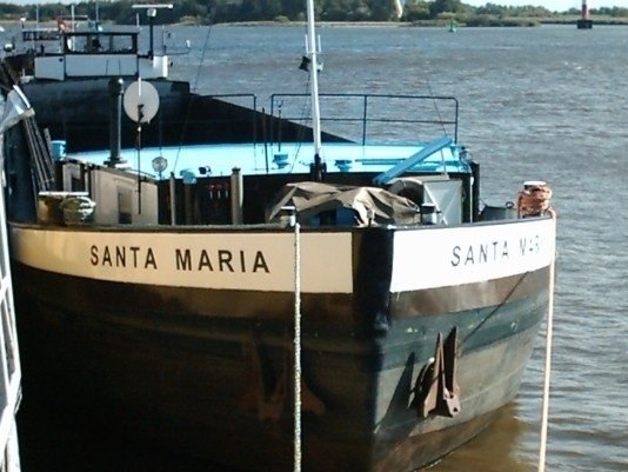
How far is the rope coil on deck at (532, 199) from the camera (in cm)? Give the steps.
Edge pixels: (534, 180), (534, 216)
Real size ≈ 29.1 cm
Size in pixels = 216 - 180 = 36 px
Focal length ≈ 1390 px
Distance = focal length × real size / size in pixels = 1390 × 29.1 / 36 = 1123.6 cm
